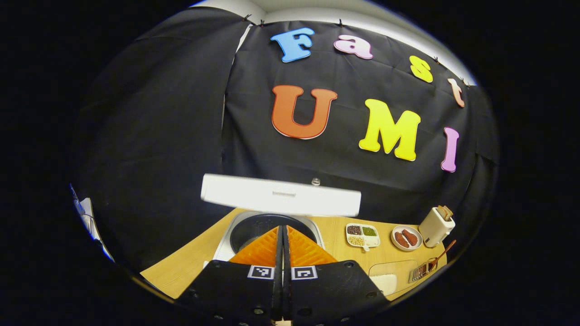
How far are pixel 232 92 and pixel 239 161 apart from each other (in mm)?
431

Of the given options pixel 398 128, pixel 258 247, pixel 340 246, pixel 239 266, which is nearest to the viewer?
pixel 239 266

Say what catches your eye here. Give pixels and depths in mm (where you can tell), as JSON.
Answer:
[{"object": "dark inner pot", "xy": [262, 227], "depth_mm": 344}, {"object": "wire chopstick holder", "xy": [419, 271]}, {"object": "wooden spoon", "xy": [444, 252]}]

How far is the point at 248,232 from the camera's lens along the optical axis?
315 millimetres

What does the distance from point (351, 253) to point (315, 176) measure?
0.423 m

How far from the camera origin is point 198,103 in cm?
50.6

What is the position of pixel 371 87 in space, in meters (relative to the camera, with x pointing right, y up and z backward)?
(0.393, 0.429, -0.519)

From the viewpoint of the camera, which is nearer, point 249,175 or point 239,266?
point 239,266

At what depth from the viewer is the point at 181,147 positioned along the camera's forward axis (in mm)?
502

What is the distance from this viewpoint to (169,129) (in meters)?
0.424

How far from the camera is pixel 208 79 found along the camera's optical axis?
48.9cm

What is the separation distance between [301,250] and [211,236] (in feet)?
1.407

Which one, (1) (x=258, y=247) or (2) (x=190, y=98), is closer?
(1) (x=258, y=247)

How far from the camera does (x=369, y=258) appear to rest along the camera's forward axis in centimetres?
33.8

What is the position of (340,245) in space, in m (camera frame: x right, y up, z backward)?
(0.177, -0.320, -0.417)

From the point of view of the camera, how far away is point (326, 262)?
7.7 cm

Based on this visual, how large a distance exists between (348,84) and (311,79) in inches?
7.10

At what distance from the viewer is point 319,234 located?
12.09 inches
